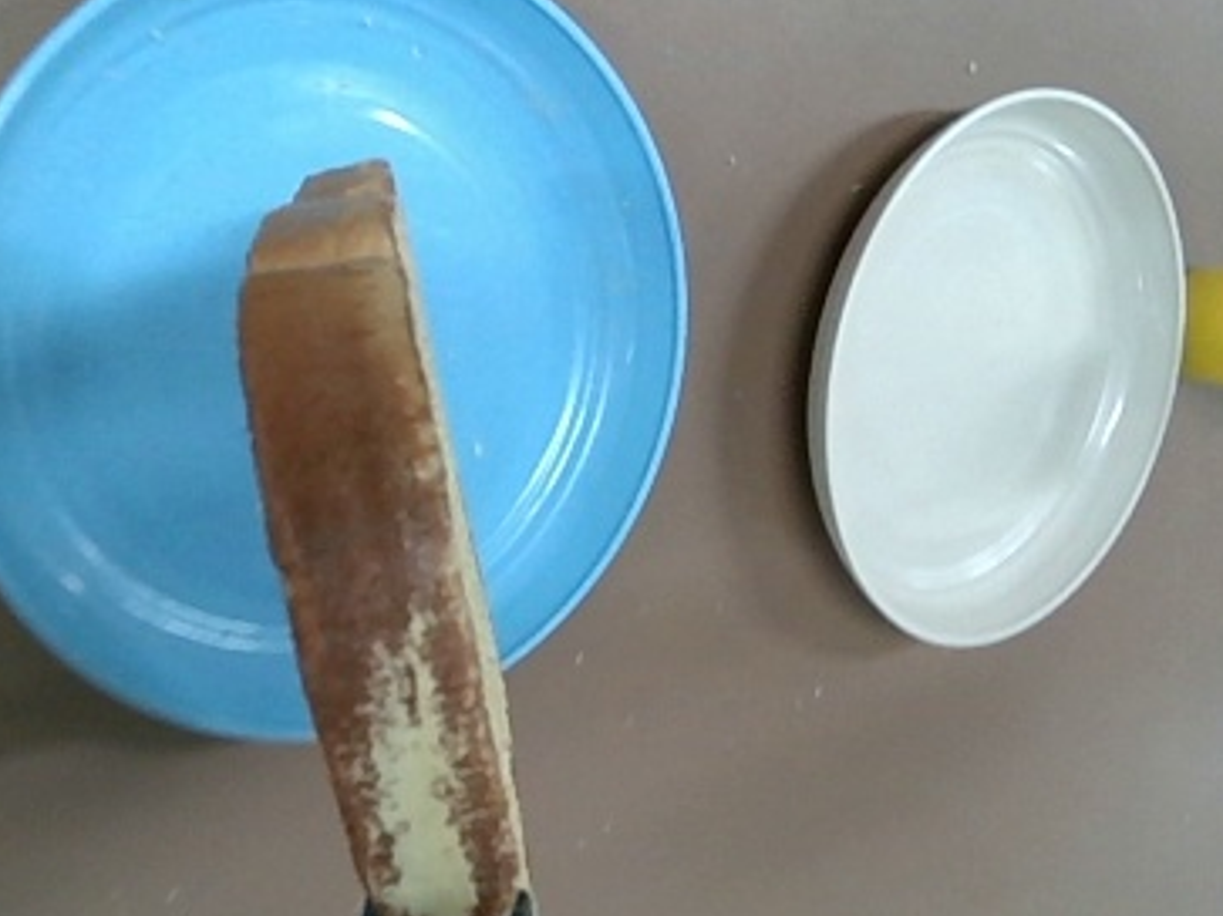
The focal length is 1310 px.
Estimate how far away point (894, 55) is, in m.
0.441
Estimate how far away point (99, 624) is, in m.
0.311
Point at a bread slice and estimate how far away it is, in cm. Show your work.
Location: (368, 533)
Opposite edges: (286, 581), (470, 542)
Apparent size = √((470 - 286)² + (581 - 542)²) = 188 px
True size ≈ 1.7 cm
Distance = focal length × true size / apparent size = 1310 × 1.7 / 188 = 11.8 cm
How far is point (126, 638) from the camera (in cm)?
31.6
